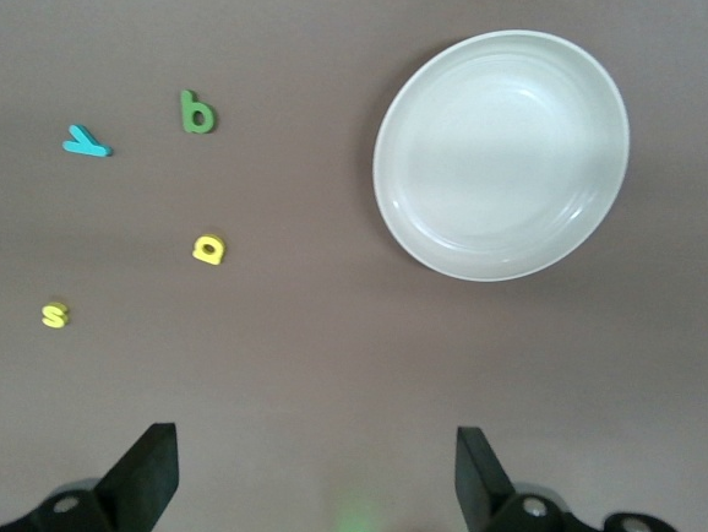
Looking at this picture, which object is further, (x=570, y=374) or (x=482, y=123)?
(x=570, y=374)

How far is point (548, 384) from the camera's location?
0.49m

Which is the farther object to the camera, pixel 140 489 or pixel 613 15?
pixel 613 15

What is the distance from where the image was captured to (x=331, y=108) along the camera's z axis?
0.38 m

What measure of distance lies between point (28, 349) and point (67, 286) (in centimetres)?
9.6

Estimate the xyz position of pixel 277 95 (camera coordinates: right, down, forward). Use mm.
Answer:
(-61, -136, 376)

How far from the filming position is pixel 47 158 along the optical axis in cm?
40.1

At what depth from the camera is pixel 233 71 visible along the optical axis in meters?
0.37

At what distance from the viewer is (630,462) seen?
53.0 centimetres

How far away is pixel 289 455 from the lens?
537 mm

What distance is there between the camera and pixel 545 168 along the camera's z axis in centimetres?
39.2

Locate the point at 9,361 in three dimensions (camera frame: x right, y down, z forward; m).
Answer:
(-0.361, 0.099, 0.490)

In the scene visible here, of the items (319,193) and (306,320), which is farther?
(306,320)

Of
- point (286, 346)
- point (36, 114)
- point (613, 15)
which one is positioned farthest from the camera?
point (286, 346)

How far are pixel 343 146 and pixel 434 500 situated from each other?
428mm

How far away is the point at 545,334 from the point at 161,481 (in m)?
0.41

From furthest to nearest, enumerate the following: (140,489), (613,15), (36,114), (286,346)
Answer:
(286,346)
(36,114)
(613,15)
(140,489)

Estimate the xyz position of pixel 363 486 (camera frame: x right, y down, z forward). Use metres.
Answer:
(0.011, 0.258, 0.555)

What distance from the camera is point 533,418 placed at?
0.51 m

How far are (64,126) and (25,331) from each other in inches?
8.70

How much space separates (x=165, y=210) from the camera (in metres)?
0.42

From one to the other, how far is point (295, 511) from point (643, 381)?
1.381 feet

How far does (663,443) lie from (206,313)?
0.51 metres
